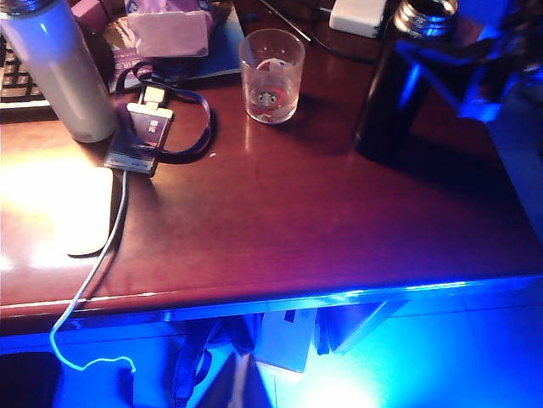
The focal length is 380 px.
Operator: Give the distance from the end effector fingertips to the thermos at (392, 81). Give it in cm.
Robot: 36.9 centimeters
